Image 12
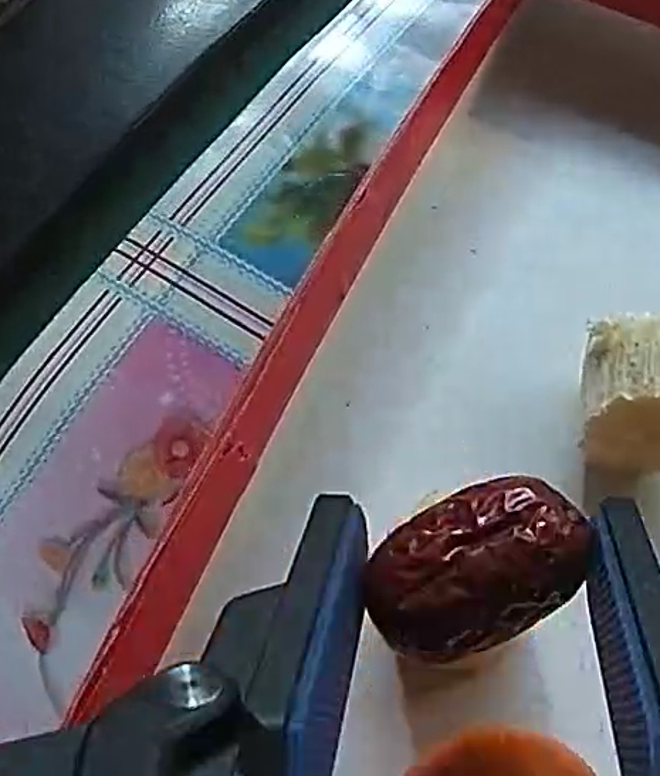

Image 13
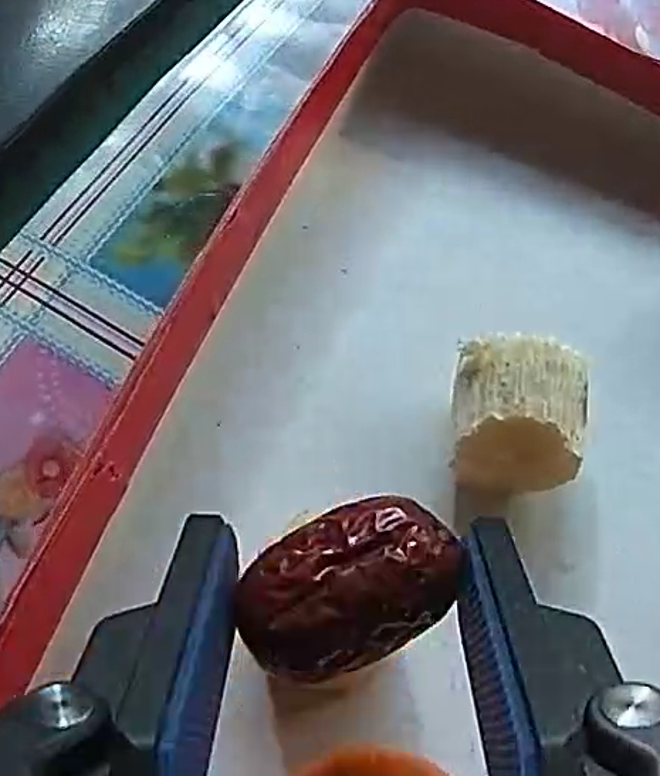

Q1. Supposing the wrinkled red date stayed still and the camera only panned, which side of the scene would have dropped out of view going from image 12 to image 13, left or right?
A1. left

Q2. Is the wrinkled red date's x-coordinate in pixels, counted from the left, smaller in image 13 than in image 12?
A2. yes

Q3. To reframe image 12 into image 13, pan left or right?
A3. right

